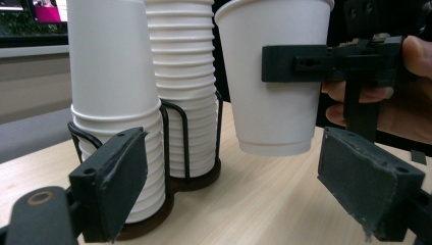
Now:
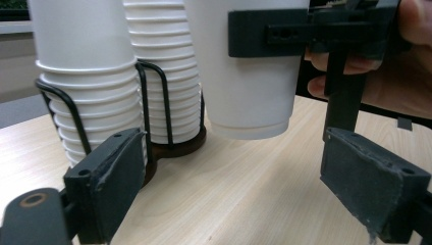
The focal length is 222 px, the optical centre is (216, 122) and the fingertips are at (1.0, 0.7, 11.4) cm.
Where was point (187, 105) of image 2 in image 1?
[204, 142]
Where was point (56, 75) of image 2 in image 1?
[89, 121]
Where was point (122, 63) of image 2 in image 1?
[148, 109]
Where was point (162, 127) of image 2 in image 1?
[180, 161]
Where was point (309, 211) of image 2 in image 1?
out of view
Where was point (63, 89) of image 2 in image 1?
[95, 134]
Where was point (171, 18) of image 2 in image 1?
[194, 63]
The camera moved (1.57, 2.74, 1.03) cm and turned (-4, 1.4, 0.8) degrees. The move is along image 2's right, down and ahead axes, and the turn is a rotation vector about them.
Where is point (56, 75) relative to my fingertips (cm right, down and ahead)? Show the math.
In image 1: (89, 121)
Lens distortion: small
With the camera's turn undone = (89, 121) rotated by (4, -1.4, -0.8) degrees = (81, 107)
Shift in y = 107 − 75 = 32 px
Pixels from centre = 107 − 122 = -15 px
Depth = (focal length × move down − pixels from centre × move ahead) ÷ shift = (222 × 2.74 − (-15) × 1.03) ÷ 32 = (608.28 − (-15.45)) ÷ 32 = 623.73 ÷ 32 = 19.5 cm
Right of the camera ≈ -14.2 cm
Down from the camera ≈ -4.2 cm
Offset = (right, down, depth) − fingertips = (-14.2, -4.2, 19.5) − (1.0, 0.7, 11.4) = (-15.2, -4.9, 8.1) cm
Would closing now pinch that exact spot? no
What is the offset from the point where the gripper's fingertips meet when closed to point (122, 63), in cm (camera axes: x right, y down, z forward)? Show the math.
In image 1: (148, 109)
Lens distortion: small
With the camera's turn undone = (148, 109) rotated by (4, -1.4, -0.8) degrees = (141, 94)
Shift in y = 94 − 63 = 31 px
Pixels from centre = 94 − 122 = -28 px
Depth = (focal length × move down − pixels from centre × move ahead) ÷ shift = (222 × 2.74 − (-28) × 1.03) ÷ 31 = (608.28 − (-28.84)) ÷ 31 = 637.12 ÷ 31 = 20.6 cm
Right of the camera = (x − centre x) × depth ÷ focal length = (122 − 216) × 20.6 ÷ 222 = -8.7 cm
Down from the camera = (y − centre y) × depth ÷ focal length = (63 − 122) × 20.6 ÷ 222 = -5.5 cm
Offset = (right, down, depth) − fingertips = (-8.7, -5.5, 20.6) − (1.0, 0.7, 11.4) = (-9.7, -6.2, 9.2) cm
Would closing now pinch that exact spot? no
